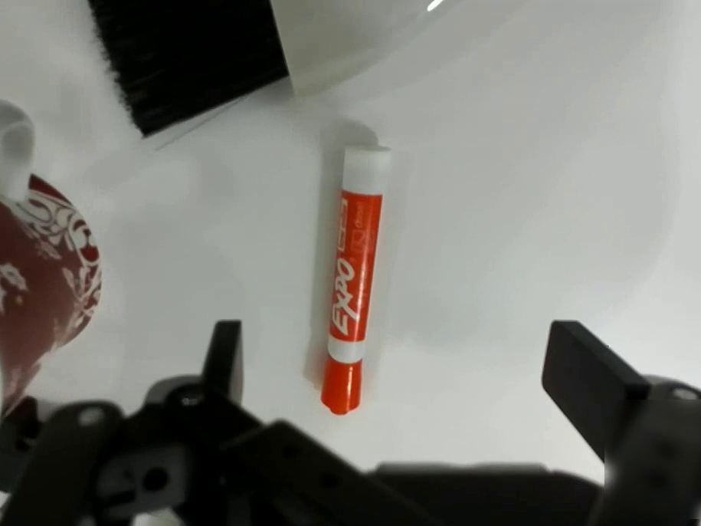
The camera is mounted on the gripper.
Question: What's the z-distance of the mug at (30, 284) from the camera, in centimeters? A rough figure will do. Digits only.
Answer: 19

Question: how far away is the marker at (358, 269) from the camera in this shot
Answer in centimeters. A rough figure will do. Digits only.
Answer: 23

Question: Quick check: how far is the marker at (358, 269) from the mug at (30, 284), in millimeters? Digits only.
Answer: 123

